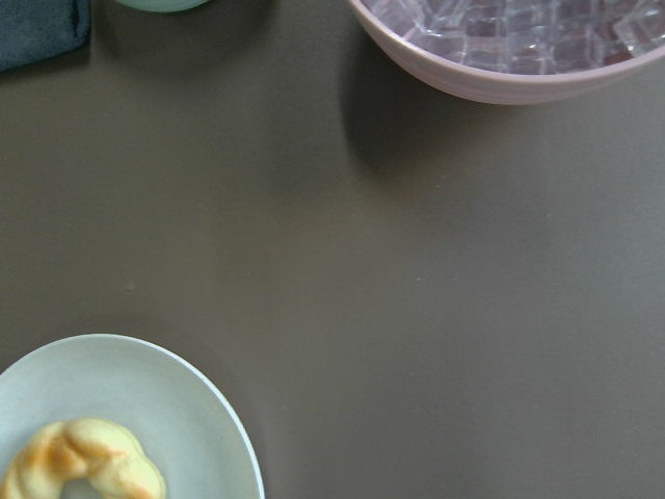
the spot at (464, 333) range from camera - 27 centimetres.
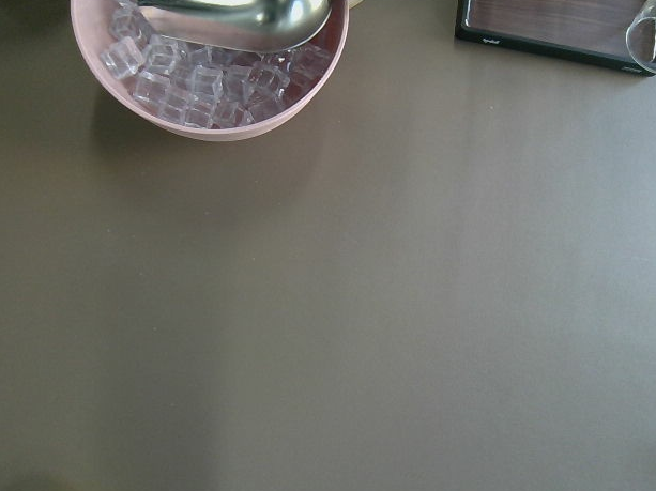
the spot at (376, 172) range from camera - 45 centimetres.
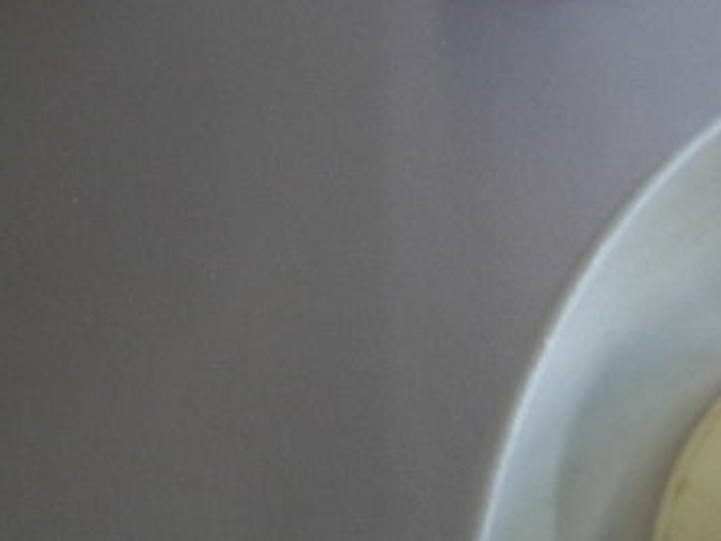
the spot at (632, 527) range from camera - 15 centimetres.
